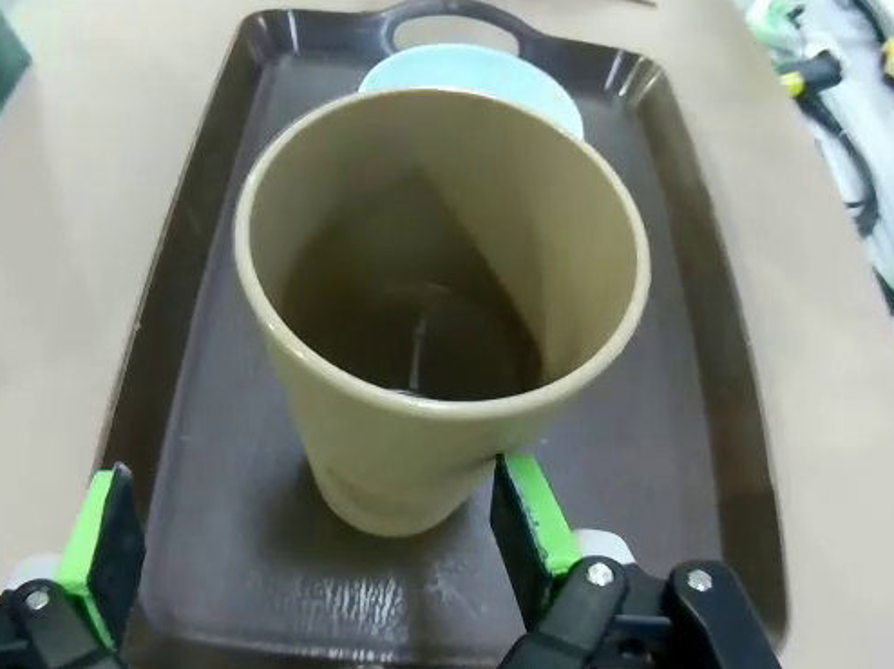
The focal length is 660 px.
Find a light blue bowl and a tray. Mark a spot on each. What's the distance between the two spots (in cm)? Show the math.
Light blue bowl: at (491, 73), depth ≈ 33.5 cm
Tray: at (265, 593), depth ≈ 23.3 cm
Offset in the image plane ≈ 25.6 cm
Depth offset = 33.5 - 23.3 = 10.2 cm
Distance = √(offset in the image plane² + depth offset²) = √(25.6² + 10.2²) = 27.6 cm
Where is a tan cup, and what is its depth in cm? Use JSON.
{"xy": [442, 255], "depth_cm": 20.1}
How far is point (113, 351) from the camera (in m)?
0.29
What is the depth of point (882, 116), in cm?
70.5
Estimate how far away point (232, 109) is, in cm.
37.1
